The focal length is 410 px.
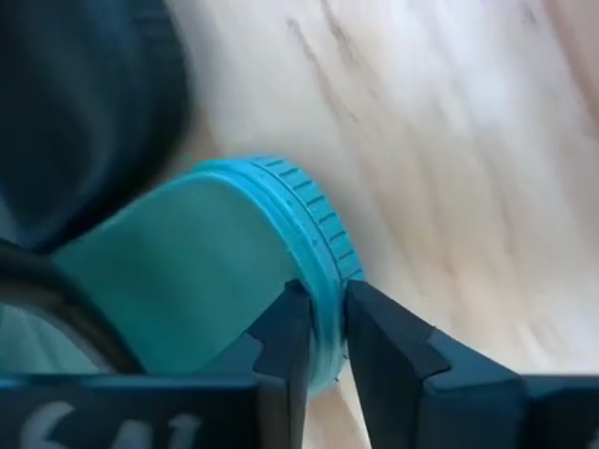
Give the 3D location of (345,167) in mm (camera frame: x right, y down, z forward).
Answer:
(14, -17, 122)

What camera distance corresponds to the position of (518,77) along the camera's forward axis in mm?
93

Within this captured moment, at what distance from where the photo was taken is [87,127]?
0.14 m

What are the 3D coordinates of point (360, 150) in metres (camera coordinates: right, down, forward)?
(0.018, -0.022, 0.118)

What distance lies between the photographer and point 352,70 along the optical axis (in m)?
0.11

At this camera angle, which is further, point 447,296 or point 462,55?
point 447,296

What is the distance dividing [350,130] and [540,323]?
7.4 centimetres

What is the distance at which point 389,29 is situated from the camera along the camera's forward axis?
104 mm

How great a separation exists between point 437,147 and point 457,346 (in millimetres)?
57

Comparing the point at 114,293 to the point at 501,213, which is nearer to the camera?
the point at 501,213

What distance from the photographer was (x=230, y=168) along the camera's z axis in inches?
4.50

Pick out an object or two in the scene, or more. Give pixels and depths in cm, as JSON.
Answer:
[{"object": "dark green slide", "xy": [205, 275], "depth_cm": 12.7}]

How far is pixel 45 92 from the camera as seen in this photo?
5.71 inches

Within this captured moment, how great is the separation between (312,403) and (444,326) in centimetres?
6.7

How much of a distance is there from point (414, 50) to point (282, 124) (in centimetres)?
4.5

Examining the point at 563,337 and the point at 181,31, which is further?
the point at 181,31

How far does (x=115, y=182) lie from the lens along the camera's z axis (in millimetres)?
148

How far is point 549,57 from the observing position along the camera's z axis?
89mm
